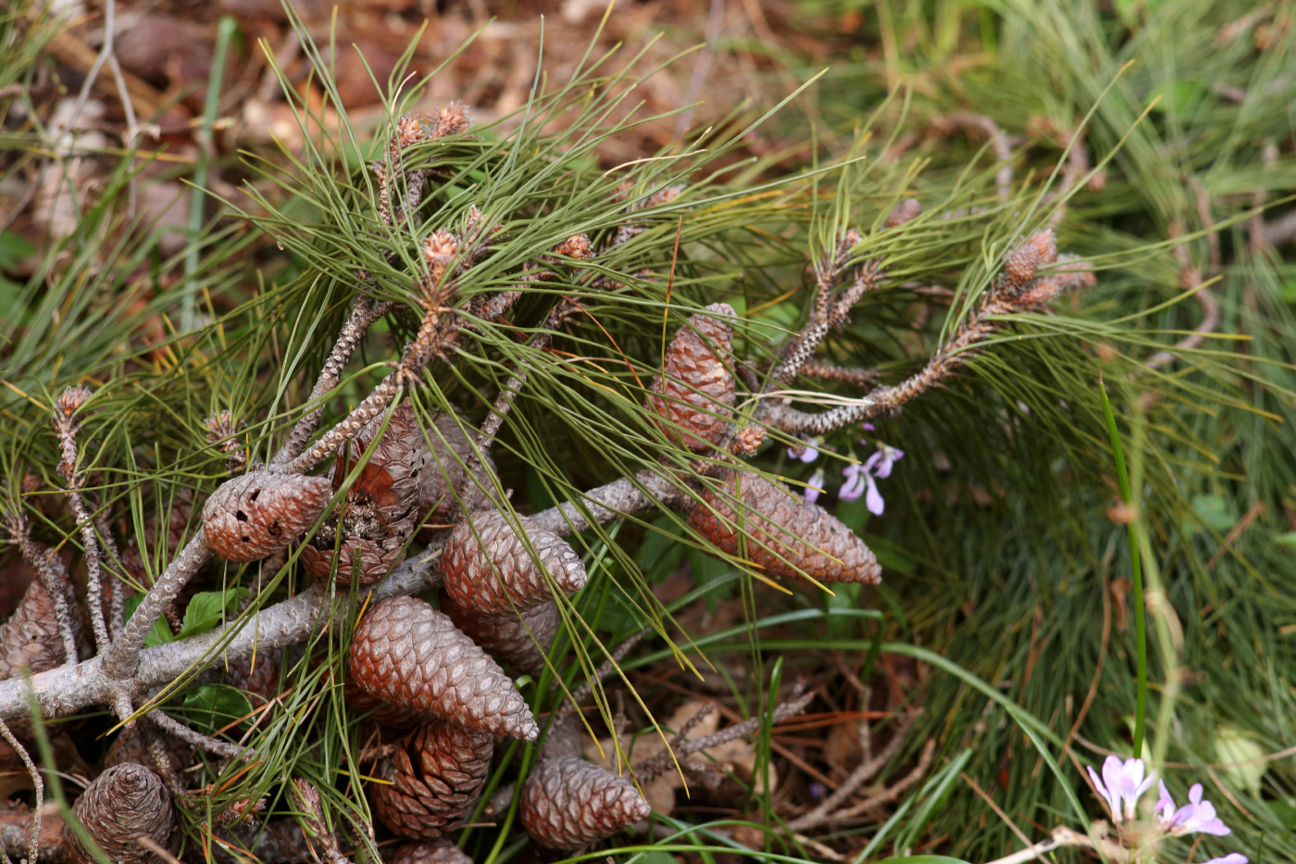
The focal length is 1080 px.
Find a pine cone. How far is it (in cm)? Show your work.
Pixel: (781, 532)
Edges: (702, 501), (880, 572)
Size in the image = sqrt((880 - 702)^2 + (572 - 501)^2) = 192 px
Actual size: about 8.0 cm
Depth = focal length * actual size / size in the image = 1080 * 8.0 / 192 = 45.0 cm
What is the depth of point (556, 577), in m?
0.39
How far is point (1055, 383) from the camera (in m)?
0.51
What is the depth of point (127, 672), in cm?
41.7
